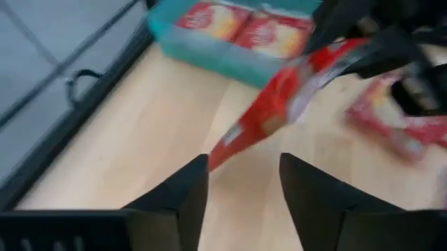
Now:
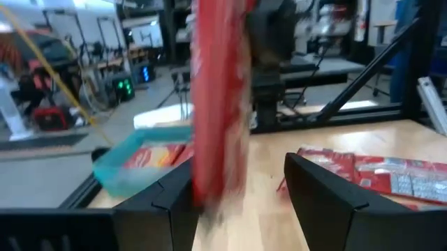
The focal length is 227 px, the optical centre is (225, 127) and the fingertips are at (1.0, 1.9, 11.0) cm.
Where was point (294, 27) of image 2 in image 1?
out of view
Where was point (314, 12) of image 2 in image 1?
out of view
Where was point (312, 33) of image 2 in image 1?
out of view
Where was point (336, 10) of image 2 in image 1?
out of view
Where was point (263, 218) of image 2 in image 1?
[321, 136]
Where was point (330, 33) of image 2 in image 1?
out of view
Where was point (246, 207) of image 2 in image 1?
[307, 117]
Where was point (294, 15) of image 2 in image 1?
out of view
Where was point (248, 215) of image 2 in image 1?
[306, 127]
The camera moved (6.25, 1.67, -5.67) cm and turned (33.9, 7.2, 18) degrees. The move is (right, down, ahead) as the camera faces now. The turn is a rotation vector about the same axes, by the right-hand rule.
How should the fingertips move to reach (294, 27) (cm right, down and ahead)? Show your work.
In image 1: out of view, so can't triangulate
Estimated depth ≈ 21.7 cm
Right of the camera ≈ 6.7 cm
Down from the camera ≈ -9.7 cm
From the fingertips = (right, down, depth) - fingertips = (6.7, -9.7, 21.7) - (1.0, 1.9, 11.0) = (5.7, -11.6, 10.7) cm
If I closed now, would that point be between the fingertips? no
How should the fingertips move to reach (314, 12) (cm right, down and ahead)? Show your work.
In image 1: out of view, so can't triangulate
Estimated depth ≈ 22.3 cm
Right of the camera ≈ 8.9 cm
Down from the camera ≈ -11.5 cm
From the fingertips = (right, down, depth) - fingertips = (8.9, -11.5, 22.3) - (1.0, 1.9, 11.0) = (7.9, -13.4, 11.3) cm
If I closed now, would that point be between the fingertips? no
